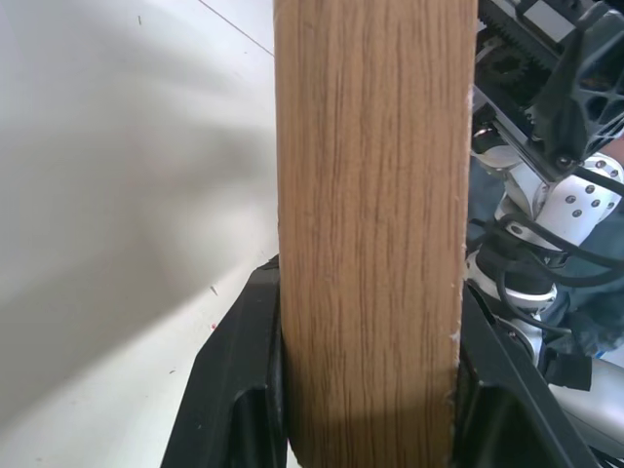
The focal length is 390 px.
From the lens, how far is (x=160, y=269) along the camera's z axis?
171 millimetres

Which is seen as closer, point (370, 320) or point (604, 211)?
point (370, 320)

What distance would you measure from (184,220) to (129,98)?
0.064 m

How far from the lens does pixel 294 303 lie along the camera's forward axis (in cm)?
6.2

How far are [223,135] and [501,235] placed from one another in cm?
21.1

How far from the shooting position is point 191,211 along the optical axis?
203 mm

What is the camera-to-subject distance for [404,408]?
0.200 ft

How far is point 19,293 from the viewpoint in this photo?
11.4cm

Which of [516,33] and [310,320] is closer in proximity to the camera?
[310,320]

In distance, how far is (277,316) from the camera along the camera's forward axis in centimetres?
7.3

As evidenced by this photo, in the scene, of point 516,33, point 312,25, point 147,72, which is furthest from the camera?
point 147,72

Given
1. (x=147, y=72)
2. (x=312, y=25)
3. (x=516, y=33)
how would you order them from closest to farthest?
1. (x=312, y=25)
2. (x=516, y=33)
3. (x=147, y=72)

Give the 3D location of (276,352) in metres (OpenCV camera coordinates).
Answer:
(-0.006, 0.020, 0.064)

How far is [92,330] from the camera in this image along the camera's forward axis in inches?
5.23

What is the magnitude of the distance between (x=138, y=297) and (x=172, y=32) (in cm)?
16.8

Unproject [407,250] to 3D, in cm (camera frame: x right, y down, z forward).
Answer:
(1.5, 0.2, 5.9)

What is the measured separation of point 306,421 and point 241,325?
0.065 ft

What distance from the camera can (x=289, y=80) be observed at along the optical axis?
60 millimetres

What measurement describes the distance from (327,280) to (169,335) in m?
0.128

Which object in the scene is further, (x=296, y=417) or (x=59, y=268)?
(x=59, y=268)

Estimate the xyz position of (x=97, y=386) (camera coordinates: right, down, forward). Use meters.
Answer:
(-0.073, 0.052, 0.130)

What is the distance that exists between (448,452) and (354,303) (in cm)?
2.9

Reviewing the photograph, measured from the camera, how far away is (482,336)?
2.59 inches
